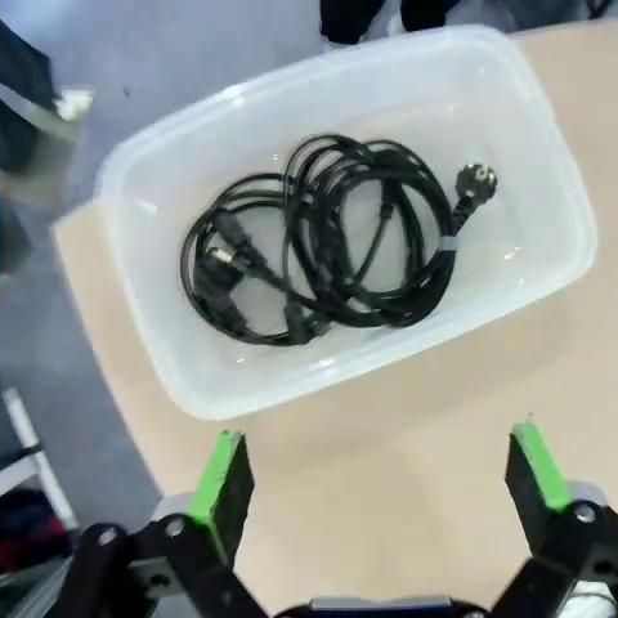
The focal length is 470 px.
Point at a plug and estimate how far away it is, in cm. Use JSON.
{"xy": [477, 180], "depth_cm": 36.9}
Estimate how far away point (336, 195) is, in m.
0.356
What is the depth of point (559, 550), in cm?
8.6
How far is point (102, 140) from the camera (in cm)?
119.1
